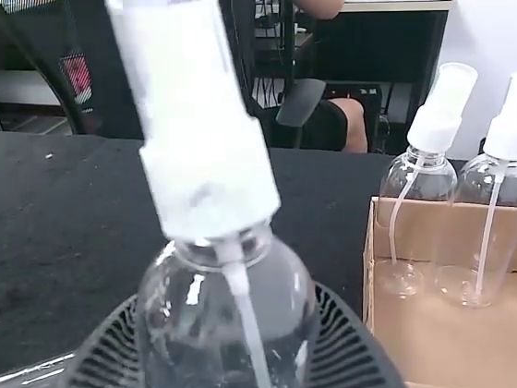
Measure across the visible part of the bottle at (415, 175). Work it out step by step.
Physical size: about 4.5 cm
Opposite edges: (390, 167), (454, 188)
Size in pixels = sqrt((454 - 390)^2 + (188 - 167)^2) = 67 px
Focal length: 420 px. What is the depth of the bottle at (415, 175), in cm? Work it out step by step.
Distance = focal length * physical size / size in pixels = 420 * 4.5 / 67 = 28.2 cm
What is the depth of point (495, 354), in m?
0.291
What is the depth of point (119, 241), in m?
0.389
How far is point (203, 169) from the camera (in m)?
0.086
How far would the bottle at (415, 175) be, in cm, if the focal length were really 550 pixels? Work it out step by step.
Distance = focal length * physical size / size in pixels = 550 * 4.5 / 67 = 36.9 cm
